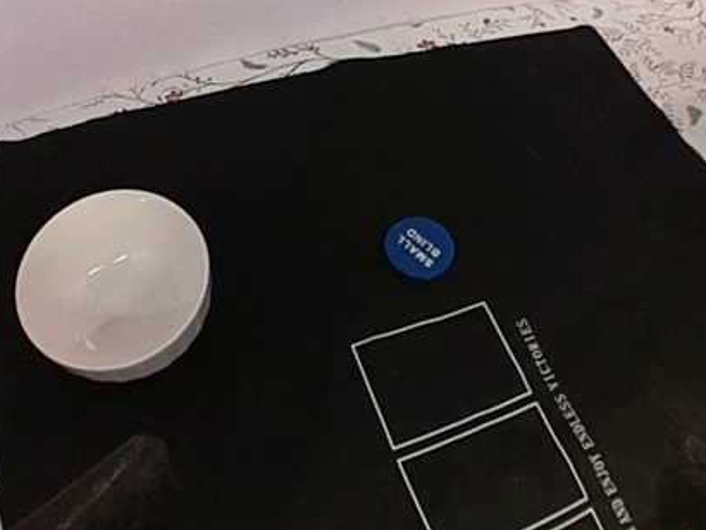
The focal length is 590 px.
**Question:** how far are the fingertips from the white bowl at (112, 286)? No need to be exact. Answer in a sentence.
**Answer:** Measured at the fingertips, my distance to the white bowl is 30 centimeters.

**Question:** Along the direction of approach, how far does the blue disc lie ahead of the tips? No need to be exact. Answer in a sentence.
**Answer:** For the fingertips to be even with the blue disc, the arm must advance 28 centimeters.

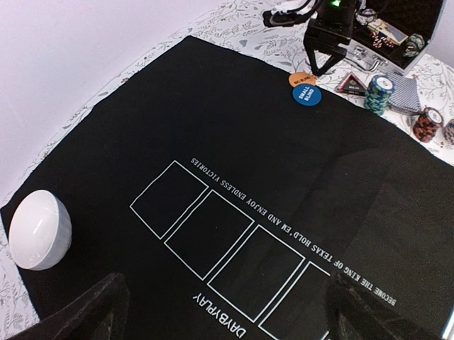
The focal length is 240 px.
**Question:** how far are the fingertips from the blue disc at (306, 93)? No need to be exact. Answer in a sentence.
**Answer:** Measured at the fingertips, my distance to the blue disc at (306, 93) is 35 centimeters.

**Question:** Along the direction of approach, how far does the orange disc at (299, 78) lie ahead of the tips? No need to be exact. Answer in a sentence.
**Answer:** For the fingertips to be even with the orange disc at (299, 78), the arm must advance 36 centimeters.

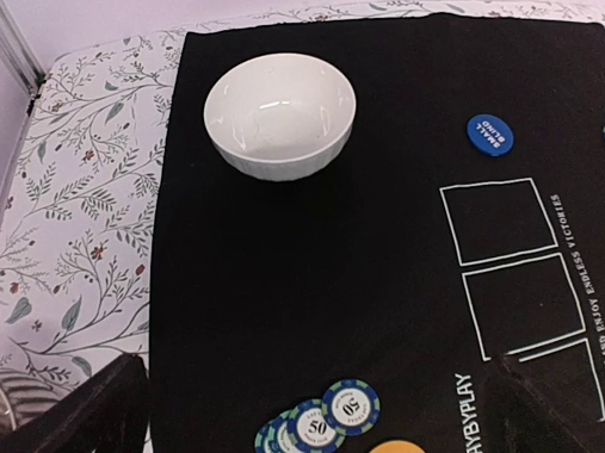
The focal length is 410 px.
**Question:** how far are the fingertips from the blue disc at (491, 134)? No need to be exact. Answer in a sentence.
**Answer:** Measured at the fingertips, my distance to the blue disc at (491, 134) is 34 centimeters.

**Question:** Along the direction of approach, how far does the white bowl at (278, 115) lie ahead of the tips? No need to be exact. Answer in a sentence.
**Answer:** For the fingertips to be even with the white bowl, the arm must advance 28 centimeters.

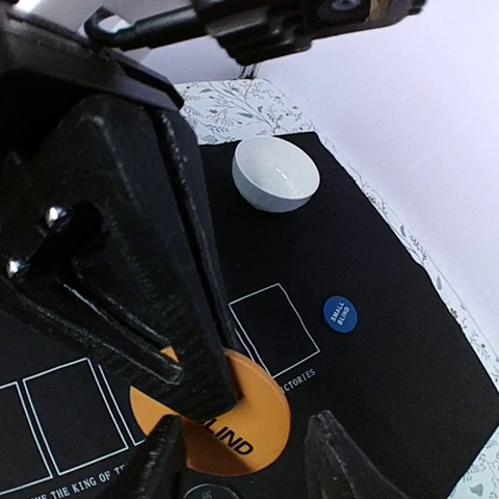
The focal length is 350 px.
**Question:** how far are the fingertips from the blue disc at (341, 317)? No need to be exact. Answer in a sentence.
**Answer:** Measured at the fingertips, my distance to the blue disc at (341, 317) is 35 centimeters.

**Question:** Along the direction of approach, how far does the white bowl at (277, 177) lie ahead of the tips? No need to be exact. Answer in a sentence.
**Answer:** For the fingertips to be even with the white bowl, the arm must advance 43 centimeters.

